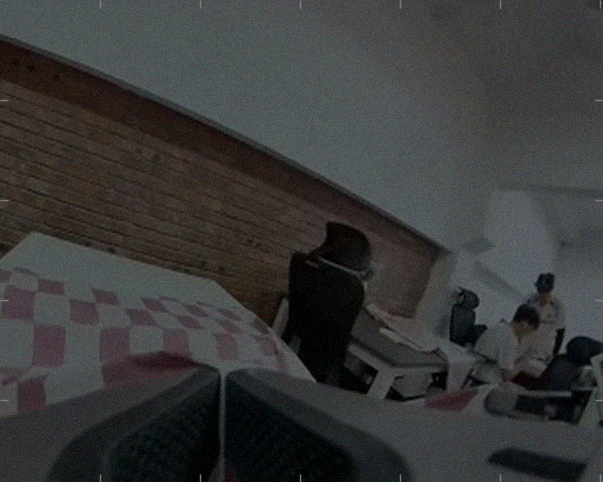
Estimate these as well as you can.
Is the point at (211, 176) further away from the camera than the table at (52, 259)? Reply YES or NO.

YES

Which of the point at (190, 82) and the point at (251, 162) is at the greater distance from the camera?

point at (251, 162)

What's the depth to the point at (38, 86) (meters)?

0.8

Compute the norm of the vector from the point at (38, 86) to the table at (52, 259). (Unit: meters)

0.8

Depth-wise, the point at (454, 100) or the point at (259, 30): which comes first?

point at (259, 30)

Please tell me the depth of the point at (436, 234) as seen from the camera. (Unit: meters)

2.5

